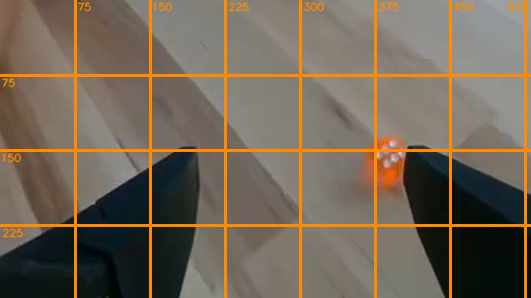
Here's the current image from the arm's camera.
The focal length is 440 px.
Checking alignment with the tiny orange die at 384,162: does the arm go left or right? Right
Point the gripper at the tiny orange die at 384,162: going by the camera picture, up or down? Down
